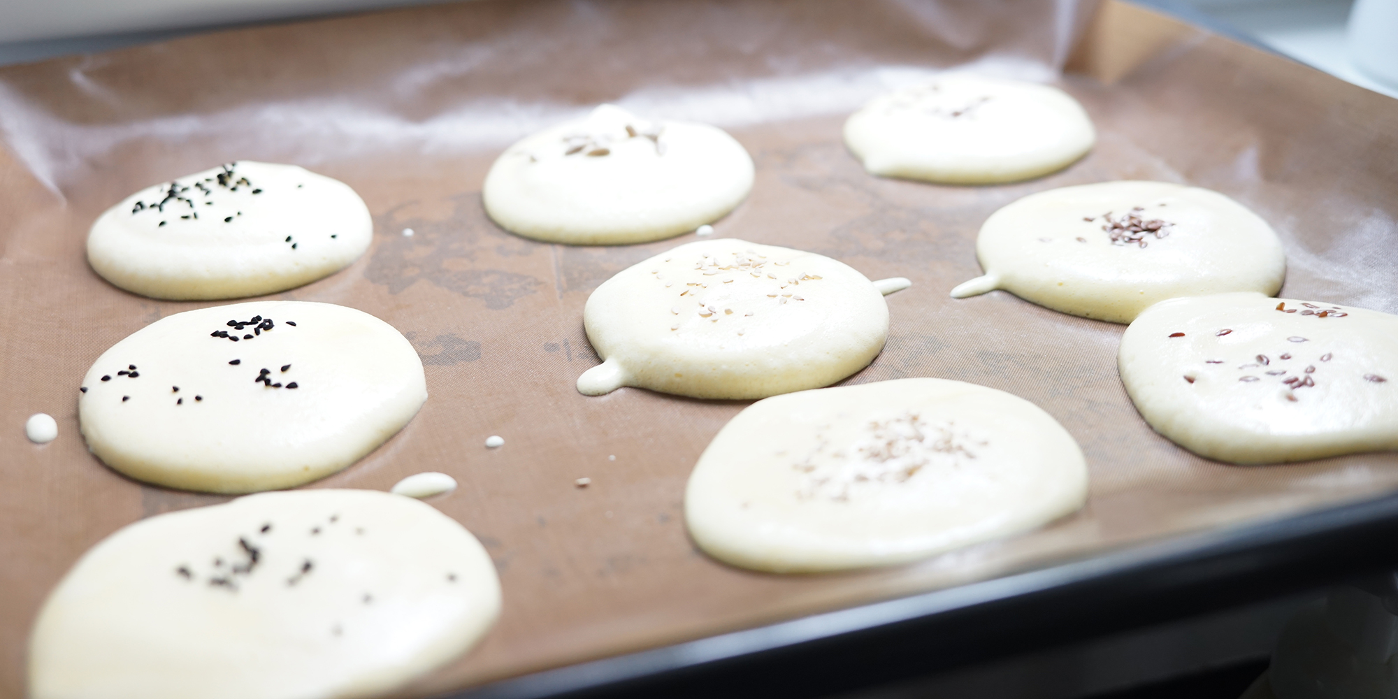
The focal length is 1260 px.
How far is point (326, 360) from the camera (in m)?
0.34
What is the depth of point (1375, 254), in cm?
38.4
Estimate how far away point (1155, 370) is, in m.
0.33
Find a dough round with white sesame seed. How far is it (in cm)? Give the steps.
Location: (878, 474)
Edges: (685, 496), (1079, 451)
Size in the image = sqrt((1079 - 685)**2 + (496 - 451)**2) = 397 px
Real size ~ 9.3 cm
Distance from the camera = focal length * real size / size in the image = 1260 * 9.3 / 397 = 29.5 cm
